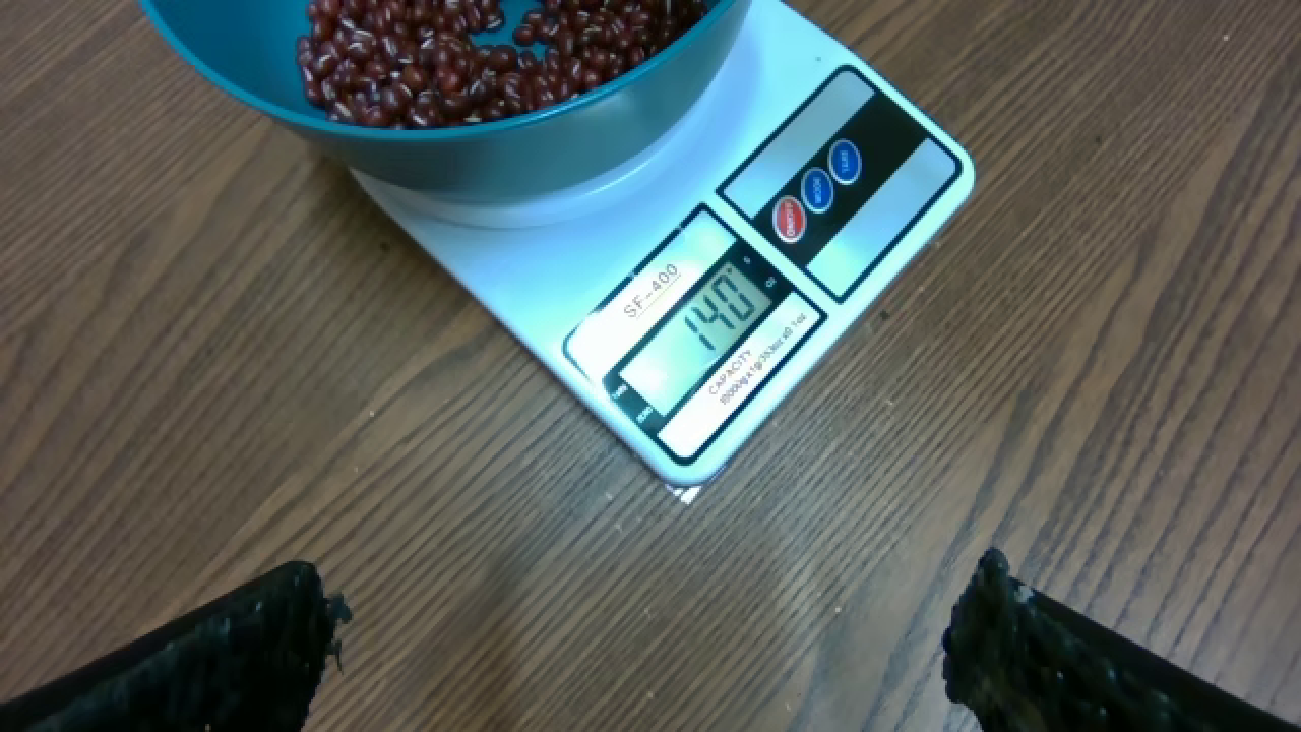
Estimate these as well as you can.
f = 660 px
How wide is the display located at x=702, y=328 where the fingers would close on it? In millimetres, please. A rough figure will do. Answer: About 21 millimeters
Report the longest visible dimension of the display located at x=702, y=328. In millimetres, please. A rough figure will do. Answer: About 51 millimeters
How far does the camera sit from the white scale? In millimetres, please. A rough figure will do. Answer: About 214 millimeters
